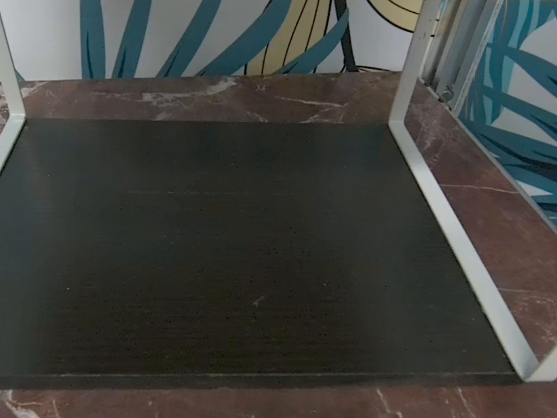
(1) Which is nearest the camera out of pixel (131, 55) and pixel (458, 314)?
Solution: Pixel (458, 314)
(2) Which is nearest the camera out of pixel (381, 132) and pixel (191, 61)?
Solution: Pixel (381, 132)
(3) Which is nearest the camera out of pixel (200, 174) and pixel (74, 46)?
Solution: Pixel (200, 174)
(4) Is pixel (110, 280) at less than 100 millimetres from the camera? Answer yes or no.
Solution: No
